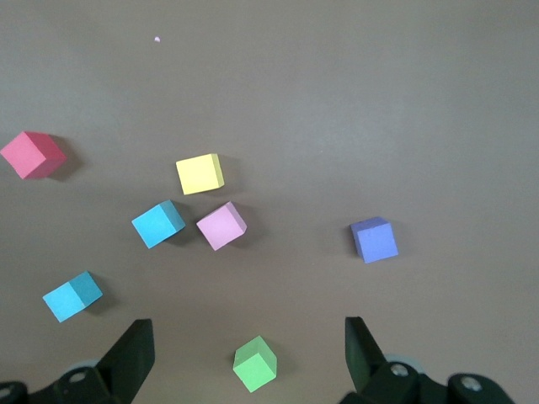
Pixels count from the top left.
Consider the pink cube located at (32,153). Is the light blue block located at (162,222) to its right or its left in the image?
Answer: right
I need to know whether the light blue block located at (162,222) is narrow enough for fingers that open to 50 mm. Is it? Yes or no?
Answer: no
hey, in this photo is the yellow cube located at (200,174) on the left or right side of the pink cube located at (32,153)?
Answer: right
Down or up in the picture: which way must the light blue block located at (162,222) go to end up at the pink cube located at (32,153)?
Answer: up
